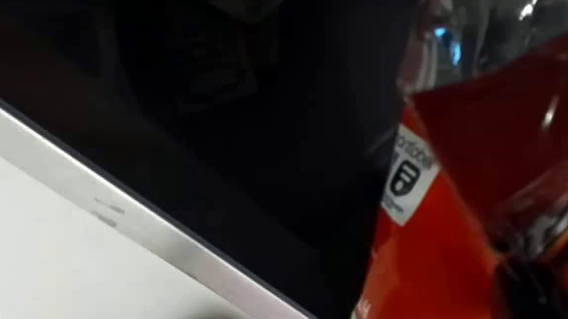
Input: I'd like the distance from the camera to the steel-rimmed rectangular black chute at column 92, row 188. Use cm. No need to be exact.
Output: Its depth is about 30 cm.
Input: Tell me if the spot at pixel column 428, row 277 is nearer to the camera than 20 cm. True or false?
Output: True
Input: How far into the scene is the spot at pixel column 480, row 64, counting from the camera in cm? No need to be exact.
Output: I'd say 14 cm.
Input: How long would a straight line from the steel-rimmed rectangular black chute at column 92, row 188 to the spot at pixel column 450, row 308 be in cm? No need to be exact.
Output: Best guess: 18 cm.
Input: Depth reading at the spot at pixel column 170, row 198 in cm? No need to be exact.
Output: Approximately 32 cm.
